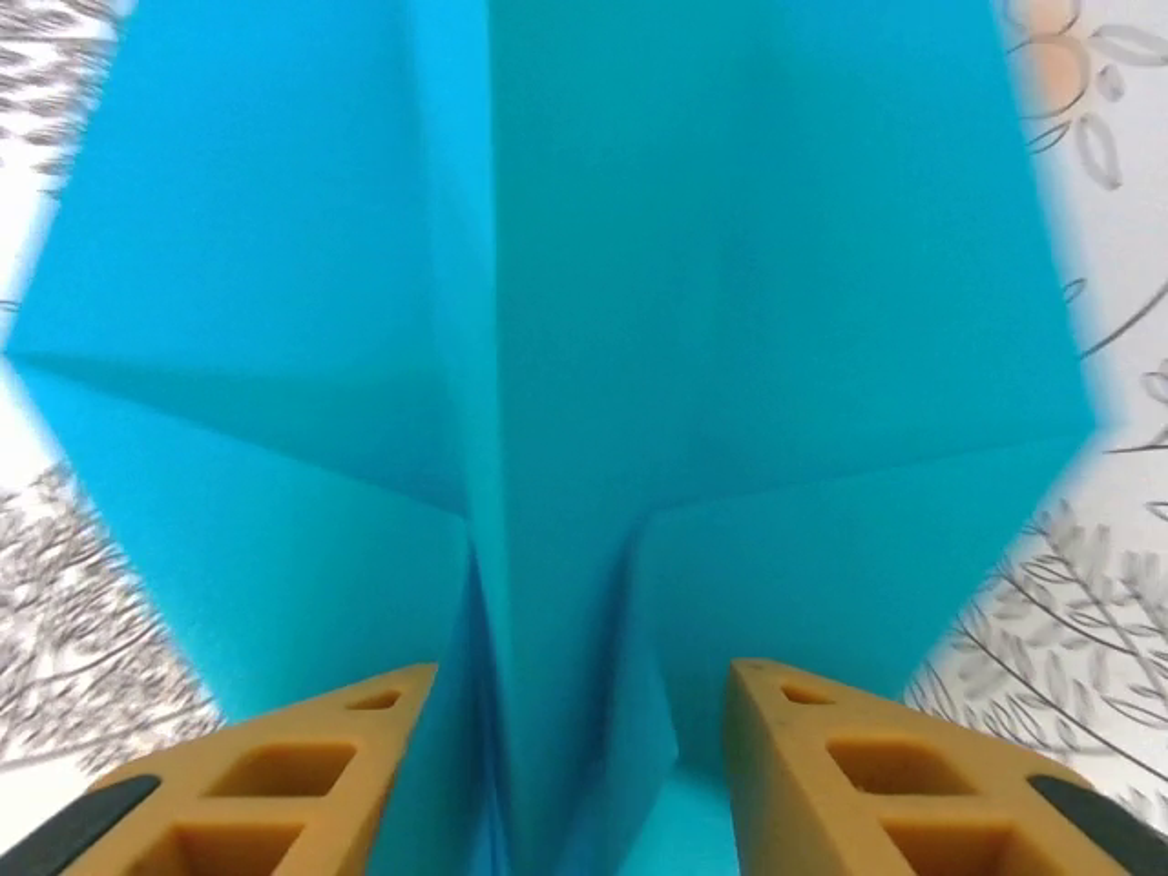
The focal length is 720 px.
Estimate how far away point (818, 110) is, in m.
0.098
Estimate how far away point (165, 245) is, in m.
0.097
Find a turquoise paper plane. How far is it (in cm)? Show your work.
Pixel: (730, 274)
Edges: (57, 438), (1086, 438)
Apparent size = 1086 − 57 = 1029 px
Physical size ≈ 14.1 cm
Depth = focal length × physical size ÷ apparent size = 720 × 14.1 ÷ 1029 = 9.9 cm
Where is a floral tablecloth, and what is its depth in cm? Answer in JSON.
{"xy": [1068, 621], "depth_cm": 10.1}
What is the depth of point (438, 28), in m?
0.094
